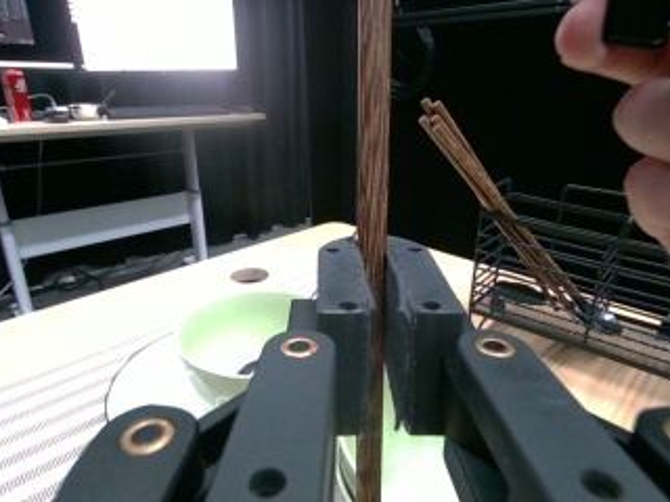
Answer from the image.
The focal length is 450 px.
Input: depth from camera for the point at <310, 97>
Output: 1.52m
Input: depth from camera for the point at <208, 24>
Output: 1.80m
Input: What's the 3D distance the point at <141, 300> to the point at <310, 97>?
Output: 1.16m
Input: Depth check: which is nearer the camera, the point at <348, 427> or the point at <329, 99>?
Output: The point at <348, 427>
